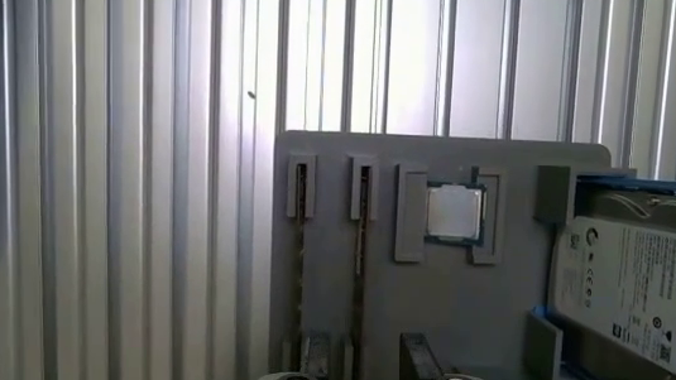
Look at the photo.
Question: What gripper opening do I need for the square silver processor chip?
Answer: ~3.2 centimeters

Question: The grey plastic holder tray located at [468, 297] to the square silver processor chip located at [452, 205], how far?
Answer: ~6.0 centimeters

